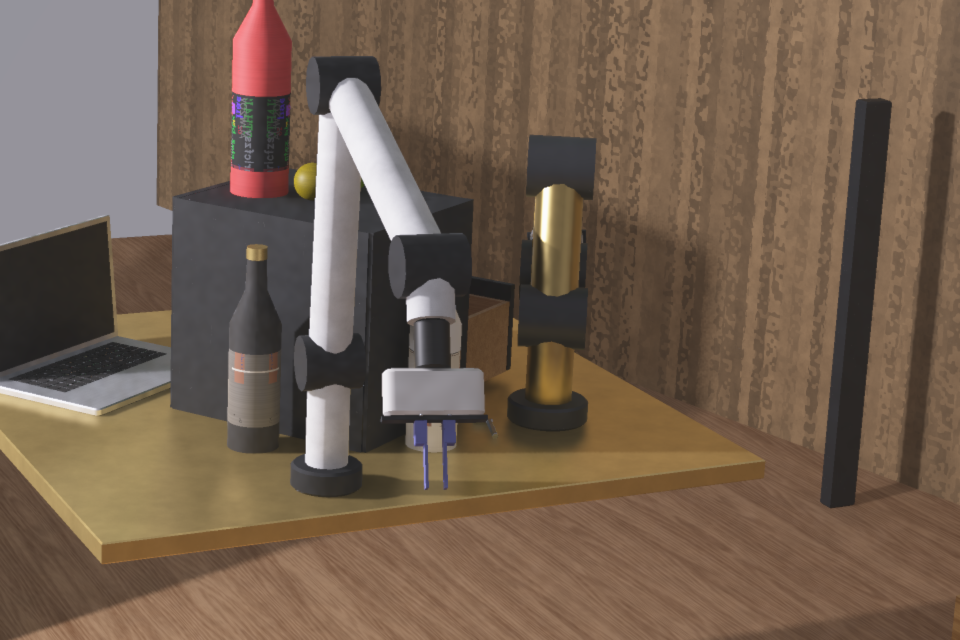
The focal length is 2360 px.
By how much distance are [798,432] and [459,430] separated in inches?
114.68

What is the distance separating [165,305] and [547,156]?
13.109 ft

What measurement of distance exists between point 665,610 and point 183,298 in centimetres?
195.9

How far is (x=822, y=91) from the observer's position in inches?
240.97

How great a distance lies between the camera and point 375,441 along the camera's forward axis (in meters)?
3.481

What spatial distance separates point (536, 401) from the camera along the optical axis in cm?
361.6

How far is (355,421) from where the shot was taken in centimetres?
345.5

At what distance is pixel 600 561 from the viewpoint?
546.2 cm

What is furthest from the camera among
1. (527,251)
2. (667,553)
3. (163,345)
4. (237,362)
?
(667,553)

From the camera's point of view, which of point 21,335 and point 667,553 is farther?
point 667,553

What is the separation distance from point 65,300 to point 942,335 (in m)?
2.787

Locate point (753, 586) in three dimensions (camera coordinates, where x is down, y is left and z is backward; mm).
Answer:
(605, -621, -5356)

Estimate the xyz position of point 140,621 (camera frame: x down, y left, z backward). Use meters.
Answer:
(0.639, 0.720, -5.003)

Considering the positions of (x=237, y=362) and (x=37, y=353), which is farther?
(x=37, y=353)

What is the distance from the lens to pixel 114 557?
3079 millimetres

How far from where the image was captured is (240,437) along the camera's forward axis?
3.433m

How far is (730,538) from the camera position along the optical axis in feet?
18.526
